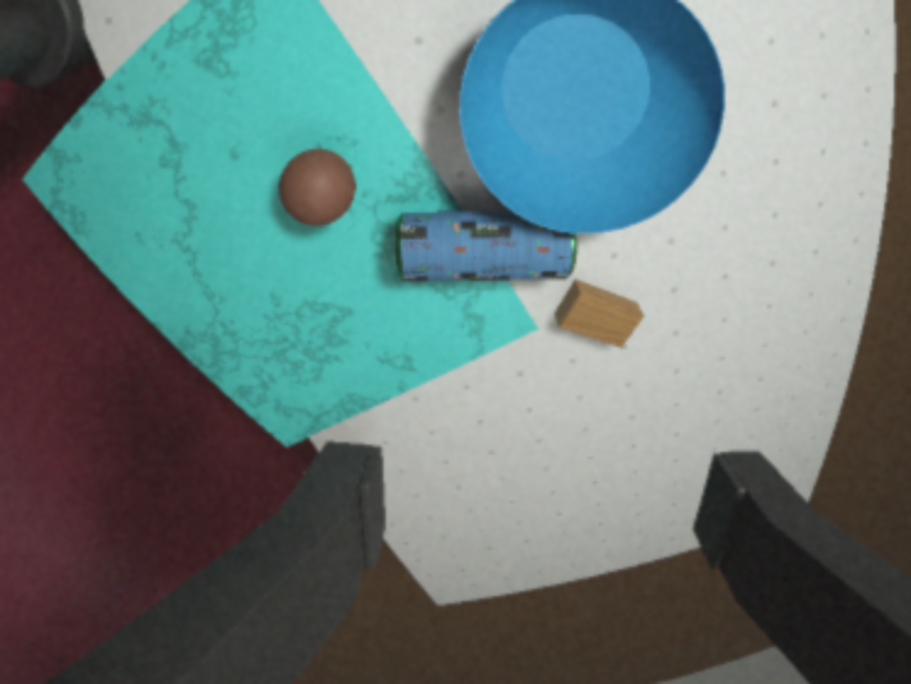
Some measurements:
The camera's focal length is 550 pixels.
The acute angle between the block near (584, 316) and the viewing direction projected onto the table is 64 degrees.
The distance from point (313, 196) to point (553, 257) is 0.176 metres.
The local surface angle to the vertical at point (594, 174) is 41 degrees.
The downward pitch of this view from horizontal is 51 degrees.
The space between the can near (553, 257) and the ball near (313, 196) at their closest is 0.036 metres.
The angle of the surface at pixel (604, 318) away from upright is 89 degrees.
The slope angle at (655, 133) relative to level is 50 degrees.
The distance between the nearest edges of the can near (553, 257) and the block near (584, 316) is 0.029 metres.
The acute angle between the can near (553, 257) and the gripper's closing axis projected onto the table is 0 degrees.
